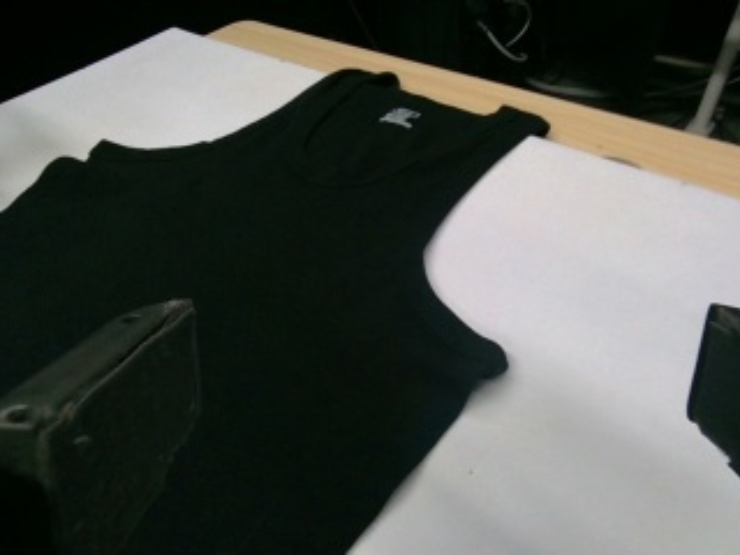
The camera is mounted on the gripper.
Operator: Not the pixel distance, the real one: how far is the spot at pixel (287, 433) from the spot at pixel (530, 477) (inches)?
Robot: 4.3
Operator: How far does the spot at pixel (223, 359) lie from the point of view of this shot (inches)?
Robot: 10.5
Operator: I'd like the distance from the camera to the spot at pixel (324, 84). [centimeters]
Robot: 46.8
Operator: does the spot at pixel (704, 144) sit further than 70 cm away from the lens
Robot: Nope
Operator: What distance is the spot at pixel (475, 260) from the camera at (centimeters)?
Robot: 29.6
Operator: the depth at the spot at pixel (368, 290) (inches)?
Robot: 11.3
